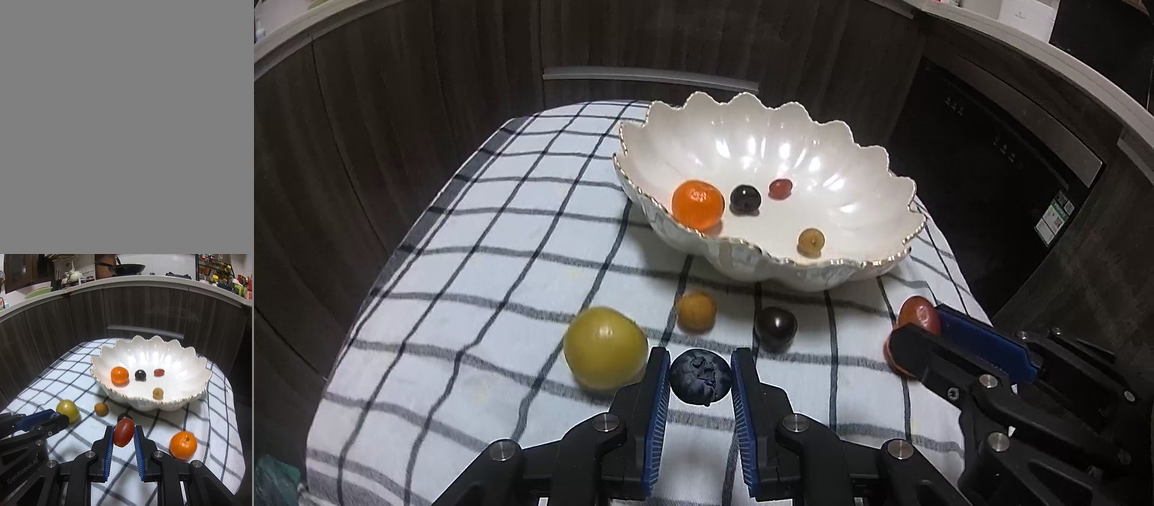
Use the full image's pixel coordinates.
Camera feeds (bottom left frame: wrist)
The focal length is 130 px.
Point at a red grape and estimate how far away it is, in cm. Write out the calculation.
Pixel: (124, 435)
Edges: (119, 447), (128, 417)
Apparent size = √((128 - 119)² + (447 - 417)²) = 31 px
Actual size ≈ 2.9 cm
Depth = focal length × actual size / apparent size = 130 × 2.9 / 31 = 12.2 cm
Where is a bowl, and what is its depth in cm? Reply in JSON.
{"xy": [185, 358], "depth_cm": 32.9}
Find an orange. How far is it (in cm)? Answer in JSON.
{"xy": [183, 445], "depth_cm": 16.7}
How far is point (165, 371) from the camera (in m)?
0.344
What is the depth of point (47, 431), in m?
0.108
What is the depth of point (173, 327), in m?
0.722
